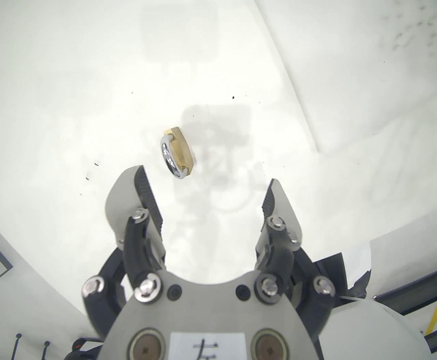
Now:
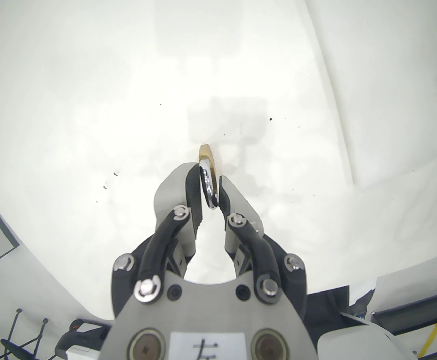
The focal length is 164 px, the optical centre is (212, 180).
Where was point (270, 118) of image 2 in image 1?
[232, 97]
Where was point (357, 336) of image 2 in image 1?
[354, 312]
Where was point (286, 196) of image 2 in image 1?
[258, 170]
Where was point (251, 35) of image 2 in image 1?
[205, 24]
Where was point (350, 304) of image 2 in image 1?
[349, 287]
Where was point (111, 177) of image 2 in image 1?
[93, 167]
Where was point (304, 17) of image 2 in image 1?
[249, 4]
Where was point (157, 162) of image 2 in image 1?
[134, 149]
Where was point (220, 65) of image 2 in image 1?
[181, 53]
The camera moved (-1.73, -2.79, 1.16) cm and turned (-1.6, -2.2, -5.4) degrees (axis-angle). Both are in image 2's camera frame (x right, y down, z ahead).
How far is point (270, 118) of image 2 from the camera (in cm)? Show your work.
Same point in image 1: (232, 97)
Lens distortion: small
With the camera's turn undone = (232, 97) rotated by (1.6, 2.2, 5.4) degrees = (247, 93)
Disparity in y = 93 − 118 = -25 px
Pixels from centre = 93 − 180 = -87 px
Depth = (focal length × move down − pixels from centre × move ahead) ÷ disparity = (164 × (-2.79) − (-87) × 1.16) ÷ (-25) = (-457.56 − (-100.92)) ÷ (-25) = -356.64 ÷ (-25) = 14.3 cm
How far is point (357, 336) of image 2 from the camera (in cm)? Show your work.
Same point in image 1: (354, 312)
Lens distortion: too large to triangulate
Estimated depth ≈ 28.9 cm
